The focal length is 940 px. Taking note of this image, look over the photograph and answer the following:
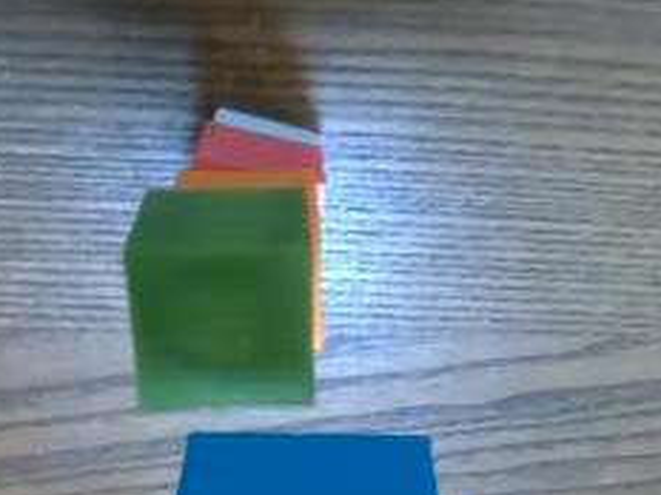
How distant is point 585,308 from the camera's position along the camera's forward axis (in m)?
0.248

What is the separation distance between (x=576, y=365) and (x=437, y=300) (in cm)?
4.4

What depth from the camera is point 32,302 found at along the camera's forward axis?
0.237 metres

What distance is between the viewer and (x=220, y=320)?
0.134 metres

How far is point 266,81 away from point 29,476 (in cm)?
12.9

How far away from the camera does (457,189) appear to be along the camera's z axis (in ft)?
0.768

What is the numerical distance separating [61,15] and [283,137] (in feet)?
0.190

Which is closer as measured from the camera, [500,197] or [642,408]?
[500,197]

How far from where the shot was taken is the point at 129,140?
0.736 ft

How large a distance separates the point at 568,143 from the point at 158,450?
0.446ft

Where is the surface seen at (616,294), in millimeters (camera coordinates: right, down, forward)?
(75, 12, 247)

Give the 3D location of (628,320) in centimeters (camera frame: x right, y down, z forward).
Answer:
(7.9, 1.9, 25.0)

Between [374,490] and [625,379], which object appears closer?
[374,490]

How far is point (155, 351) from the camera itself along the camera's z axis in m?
0.135

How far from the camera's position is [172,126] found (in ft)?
0.735

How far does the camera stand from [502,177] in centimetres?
23.4
